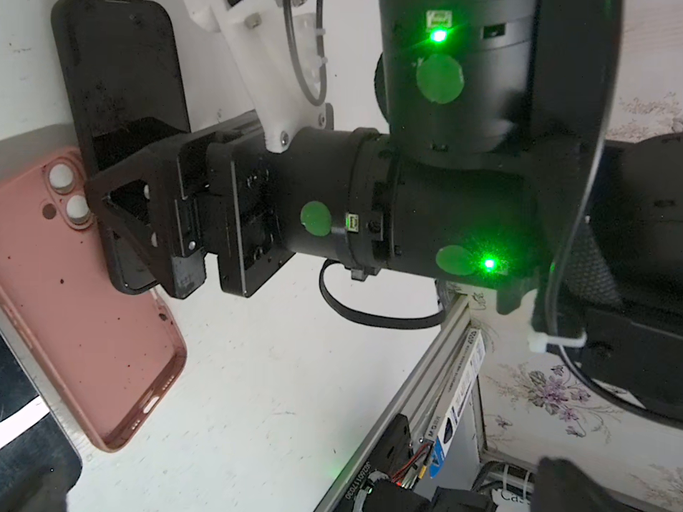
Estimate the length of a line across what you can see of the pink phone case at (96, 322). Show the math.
Physical size ~ 15.3 cm
Opposite edges: (8, 180), (151, 410)
Apparent size = sqrt((151 - 8)**2 + (410 - 180)**2) = 271 px
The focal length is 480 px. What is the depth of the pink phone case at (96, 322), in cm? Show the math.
Depth = focal length * physical size / apparent size = 480 * 15.3 / 271 = 27.1 cm
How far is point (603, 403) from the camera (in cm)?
66.5
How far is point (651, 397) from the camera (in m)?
0.158
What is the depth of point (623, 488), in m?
0.700
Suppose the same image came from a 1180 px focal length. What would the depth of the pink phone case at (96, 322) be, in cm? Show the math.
Depth = focal length * physical size / apparent size = 1180 * 15.3 / 271 = 66.6 cm
